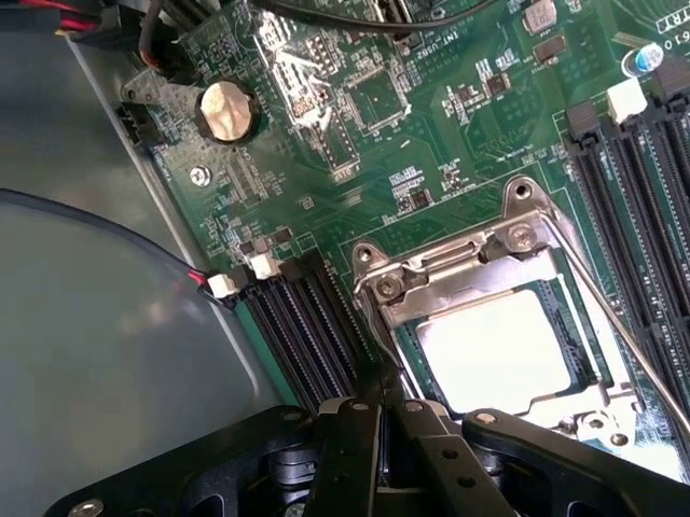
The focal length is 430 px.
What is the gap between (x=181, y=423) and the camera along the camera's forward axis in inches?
5.53

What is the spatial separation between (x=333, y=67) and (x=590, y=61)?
0.076m

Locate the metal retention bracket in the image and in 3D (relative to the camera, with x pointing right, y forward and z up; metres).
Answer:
(453, 269), at (0.036, 0.142, -0.002)

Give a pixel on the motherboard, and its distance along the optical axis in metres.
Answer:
[430, 141], 0.138 metres

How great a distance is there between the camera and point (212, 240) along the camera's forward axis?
173 mm

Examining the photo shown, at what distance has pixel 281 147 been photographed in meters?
0.152

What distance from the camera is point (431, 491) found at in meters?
0.078

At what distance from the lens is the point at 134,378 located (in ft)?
0.430

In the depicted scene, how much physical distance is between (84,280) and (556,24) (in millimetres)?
157

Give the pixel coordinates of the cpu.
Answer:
(498, 350)

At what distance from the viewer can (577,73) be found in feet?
0.395

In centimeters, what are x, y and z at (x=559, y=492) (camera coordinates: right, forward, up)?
(4.3, 8.5, -4.6)

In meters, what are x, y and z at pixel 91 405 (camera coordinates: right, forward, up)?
(-0.070, 0.116, -0.039)

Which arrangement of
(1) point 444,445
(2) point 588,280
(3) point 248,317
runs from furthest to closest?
(3) point 248,317 > (2) point 588,280 > (1) point 444,445

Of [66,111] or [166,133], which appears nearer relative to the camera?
[66,111]

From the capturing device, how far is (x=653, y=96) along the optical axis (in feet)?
0.345

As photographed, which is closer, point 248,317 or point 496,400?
point 496,400

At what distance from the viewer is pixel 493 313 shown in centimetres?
14.1

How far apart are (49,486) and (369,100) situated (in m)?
0.139

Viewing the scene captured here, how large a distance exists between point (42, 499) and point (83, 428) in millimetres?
18
